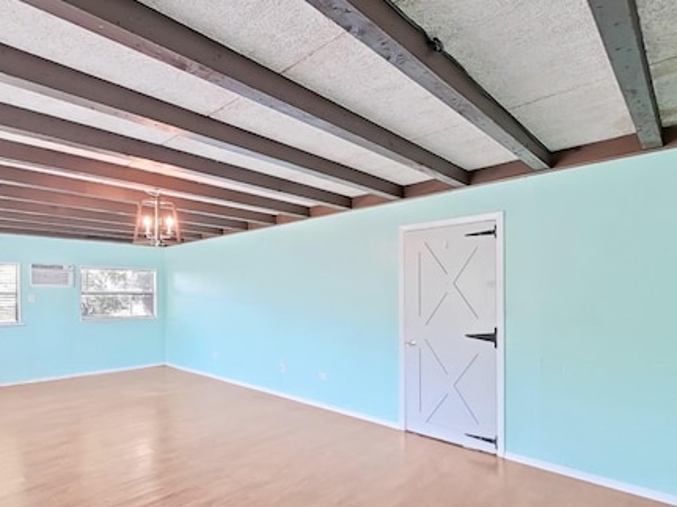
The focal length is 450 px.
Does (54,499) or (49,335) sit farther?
(49,335)

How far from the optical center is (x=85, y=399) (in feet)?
16.8

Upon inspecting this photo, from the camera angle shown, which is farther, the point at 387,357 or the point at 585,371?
the point at 387,357

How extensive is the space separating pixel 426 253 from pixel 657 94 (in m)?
2.06

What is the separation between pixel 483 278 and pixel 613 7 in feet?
8.44

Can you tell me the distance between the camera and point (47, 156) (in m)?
3.01

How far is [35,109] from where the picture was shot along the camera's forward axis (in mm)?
2411

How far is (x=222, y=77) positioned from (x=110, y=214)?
388 cm

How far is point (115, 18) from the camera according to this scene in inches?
62.4

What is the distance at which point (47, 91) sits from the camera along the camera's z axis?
1963mm

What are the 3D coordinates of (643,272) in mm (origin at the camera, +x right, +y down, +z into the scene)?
(2037, 156, 3326)

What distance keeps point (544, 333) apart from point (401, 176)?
1.76m

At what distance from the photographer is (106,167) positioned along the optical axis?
3.33 meters

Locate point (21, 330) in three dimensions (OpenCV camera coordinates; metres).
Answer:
(-4.75, 1.14, 6.02)

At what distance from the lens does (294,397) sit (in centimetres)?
546

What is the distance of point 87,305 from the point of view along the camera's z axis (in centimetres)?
685

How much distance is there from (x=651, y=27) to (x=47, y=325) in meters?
7.41

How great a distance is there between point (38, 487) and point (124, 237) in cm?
462

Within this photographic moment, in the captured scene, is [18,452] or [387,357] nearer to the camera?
[18,452]

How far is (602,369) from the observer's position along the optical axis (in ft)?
11.2

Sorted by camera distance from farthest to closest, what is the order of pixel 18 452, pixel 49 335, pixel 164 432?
1. pixel 49 335
2. pixel 164 432
3. pixel 18 452

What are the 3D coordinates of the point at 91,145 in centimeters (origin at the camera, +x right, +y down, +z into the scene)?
(-154, -67, 268)

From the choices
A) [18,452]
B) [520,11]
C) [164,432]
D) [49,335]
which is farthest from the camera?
[49,335]
